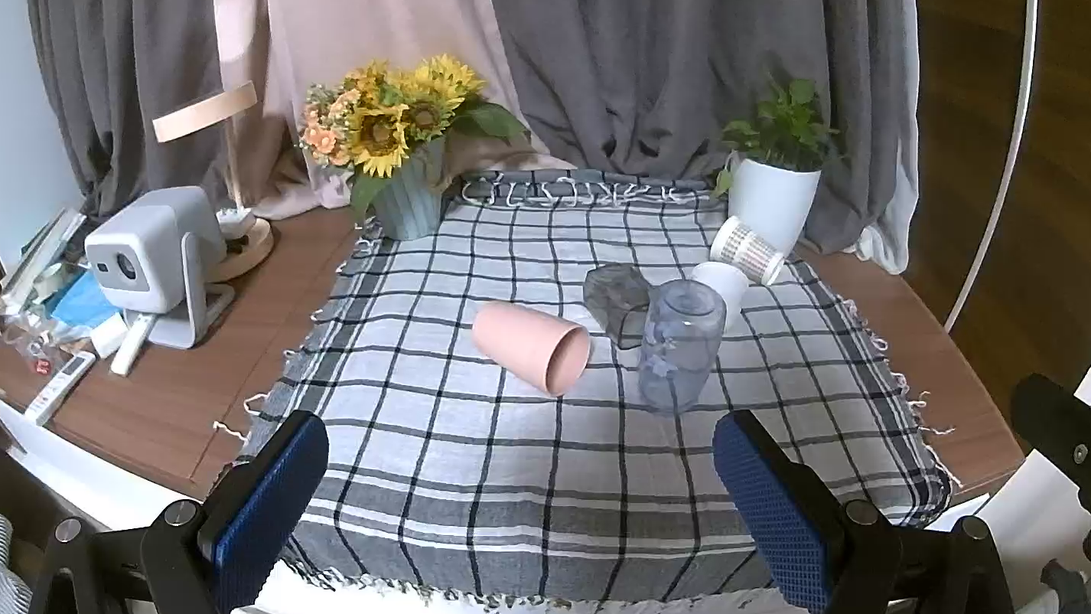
Suppose the image were accidentally flipped left-to-right. On which side of centre would the patterned white cup at column 747, row 249 then be, right or left?
left
Which side of the image centre has room free of the patterned white cup at column 747, row 249, left or right?
left
Drag the grey projector at column 155, row 259 horizontally toward the nearest side edge of the frame. Which of its sides is at the front, right or left?
left
A tray lid slides in from the camera's right side. Which is hidden last: the pink cup at column 531, row 344 or the grey projector at column 155, row 259?
the grey projector
